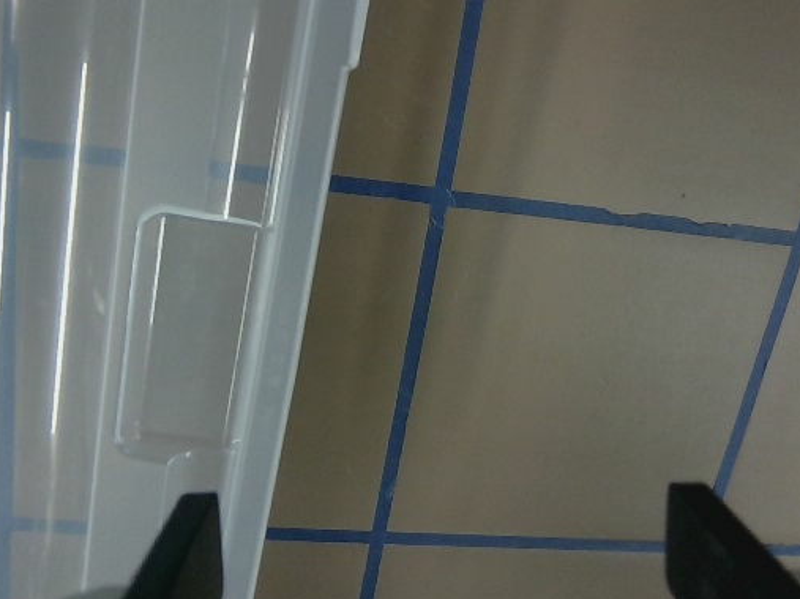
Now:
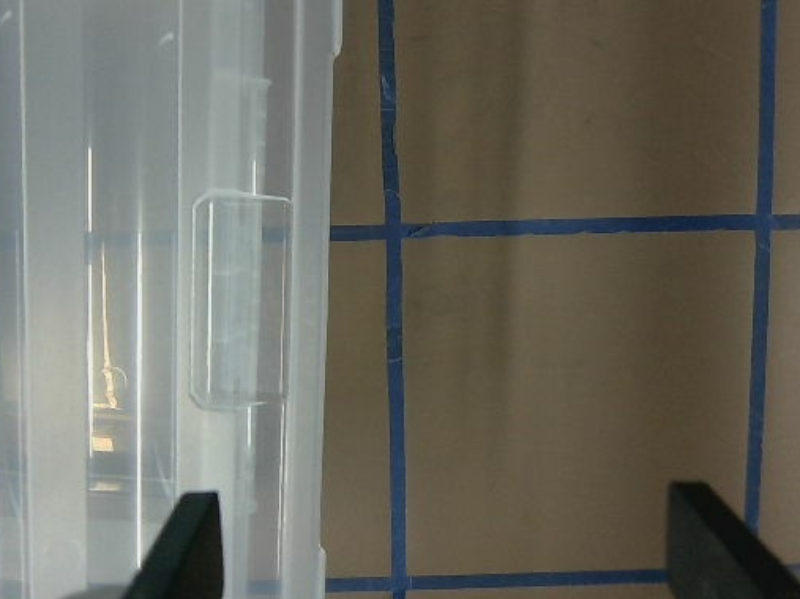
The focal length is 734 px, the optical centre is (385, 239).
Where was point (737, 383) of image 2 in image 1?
[390, 358]
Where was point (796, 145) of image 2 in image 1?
[488, 119]
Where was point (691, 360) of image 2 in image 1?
[345, 330]
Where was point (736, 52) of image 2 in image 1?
[437, 1]
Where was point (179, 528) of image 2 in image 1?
on the gripper
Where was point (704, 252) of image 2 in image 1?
[372, 220]
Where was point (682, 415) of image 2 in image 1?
[328, 384]
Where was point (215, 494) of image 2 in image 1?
on the gripper
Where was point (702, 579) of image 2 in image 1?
on the gripper
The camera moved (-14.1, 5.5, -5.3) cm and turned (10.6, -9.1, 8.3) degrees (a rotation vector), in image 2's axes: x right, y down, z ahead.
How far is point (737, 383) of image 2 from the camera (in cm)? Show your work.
Match in image 1: (390, 358)
Lens distortion: small
Without the rotation = (390, 358) rotated by (-10.6, 9.1, -8.3) degrees = (540, 495)
Shift in x = 540 - 737 = -197 px
Pixels from centre = 540 - 385 = 155 px
Depth = (focal length · move right - pixels from centre · move ahead) / shift = (734 · (-14.1) - 155 · (-5.3)) / (-197) = (-10349.4 - (-821.5)) / (-197) = -9527.9 / (-197) = 48.4 cm
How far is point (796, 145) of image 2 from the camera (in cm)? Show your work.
Match in image 1: (488, 119)
Lens distortion: small
Without the rotation = (488, 119) rotated by (-10.6, 9.1, -8.3) degrees = (599, 232)
Shift in x = 599 - 796 = -197 px
Pixels from centre = 599 - 385 = 214 px
Depth = (focal length · move right - pixels from centre · move ahead) / shift = (734 · (-14.1) - 214 · (-5.3)) / (-197) = (-10349.4 - (-1134.2)) / (-197) = -9215.2 / (-197) = 46.8 cm
